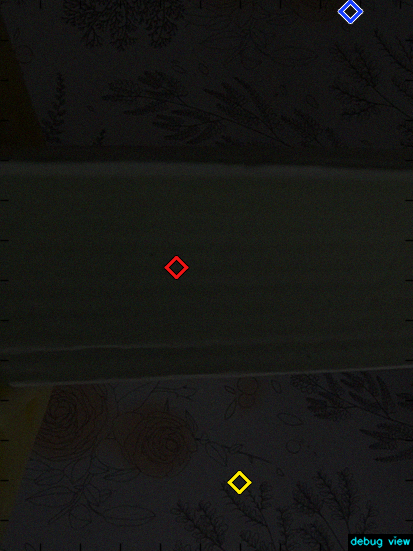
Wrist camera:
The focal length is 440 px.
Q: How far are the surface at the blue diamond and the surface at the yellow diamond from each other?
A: Roughly 205 millimetres.
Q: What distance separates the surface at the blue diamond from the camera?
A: Roughly 187 millimetres.
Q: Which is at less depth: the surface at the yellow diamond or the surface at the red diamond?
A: The surface at the red diamond.
